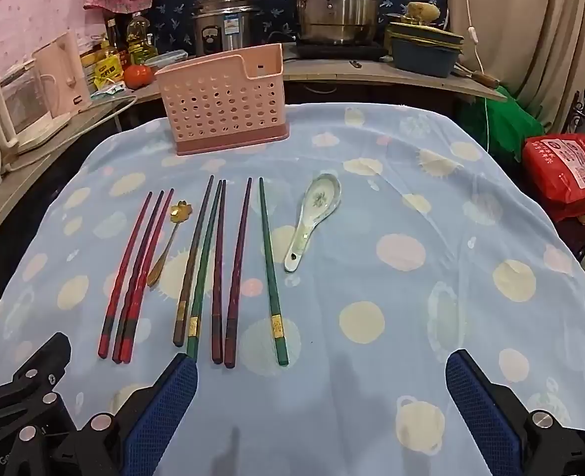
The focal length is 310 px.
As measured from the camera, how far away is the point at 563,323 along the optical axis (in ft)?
0.607

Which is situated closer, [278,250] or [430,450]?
[430,450]

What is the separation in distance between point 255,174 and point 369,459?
13.27 inches

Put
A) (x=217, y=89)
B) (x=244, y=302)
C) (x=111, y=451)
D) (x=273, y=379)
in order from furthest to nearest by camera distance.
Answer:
(x=217, y=89) → (x=244, y=302) → (x=273, y=379) → (x=111, y=451)

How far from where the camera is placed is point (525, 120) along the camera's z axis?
2.670 feet

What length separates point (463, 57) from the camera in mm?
903

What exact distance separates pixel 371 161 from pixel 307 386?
302 mm

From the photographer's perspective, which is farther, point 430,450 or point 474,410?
point 430,450

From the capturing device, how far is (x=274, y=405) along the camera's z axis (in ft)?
0.604

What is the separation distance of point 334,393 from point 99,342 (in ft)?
0.687

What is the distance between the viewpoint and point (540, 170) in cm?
72.9

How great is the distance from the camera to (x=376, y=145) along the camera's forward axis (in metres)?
0.421

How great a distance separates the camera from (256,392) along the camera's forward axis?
0.192m

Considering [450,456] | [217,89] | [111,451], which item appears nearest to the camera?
[111,451]

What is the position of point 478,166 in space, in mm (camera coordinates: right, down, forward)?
(260, -109, 373)

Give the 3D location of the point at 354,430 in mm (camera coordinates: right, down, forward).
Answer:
(37, 121, 165)

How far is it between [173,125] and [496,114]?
93.8 centimetres

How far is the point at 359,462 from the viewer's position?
0.485 ft

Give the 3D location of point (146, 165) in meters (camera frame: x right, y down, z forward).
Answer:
(-0.241, -0.123, 0.459)

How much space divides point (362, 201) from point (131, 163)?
1.289 ft

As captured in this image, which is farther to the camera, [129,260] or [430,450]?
[129,260]

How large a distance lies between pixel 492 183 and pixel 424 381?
25.2cm

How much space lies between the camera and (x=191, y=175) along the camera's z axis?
0.411m
